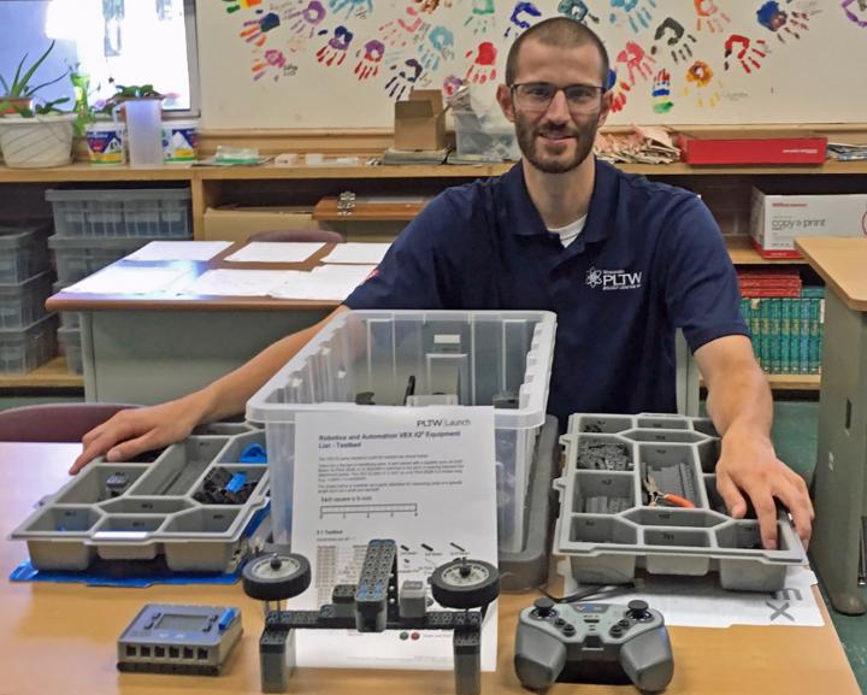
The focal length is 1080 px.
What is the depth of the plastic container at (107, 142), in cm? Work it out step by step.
Endpoints: (107, 120), (107, 164)
Real size ≈ 16.5 cm
Apparent size = 164 − 120 = 44 px
Distance = focal length × real size ÷ apparent size = 1080 × 16.5 ÷ 44 = 405.0 cm
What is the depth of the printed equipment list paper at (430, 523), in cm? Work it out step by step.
Endpoints: (392, 407), (392, 668)
Real size ≈ 27.8 cm
Apparent size = 668 − 407 = 261 px
Distance = focal length × real size ÷ apparent size = 1080 × 27.8 ÷ 261 = 115.0 cm
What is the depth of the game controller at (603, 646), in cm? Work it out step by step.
Endpoints: (515, 646), (673, 649)
Real size ≈ 15.1 cm
Apparent size = √((673 − 515)² + (649 − 646)²) = 158 px
Distance = focal length × real size ÷ apparent size = 1080 × 15.1 ÷ 158 = 103.2 cm
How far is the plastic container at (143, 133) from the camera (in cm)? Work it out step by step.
Endpoints: (141, 98), (146, 167)
Real size ≈ 25.9 cm
Apparent size = √((146 − 141)² + (167 − 98)²) = 69 px
Distance = focal length × real size ÷ apparent size = 1080 × 25.9 ÷ 69 = 405.4 cm
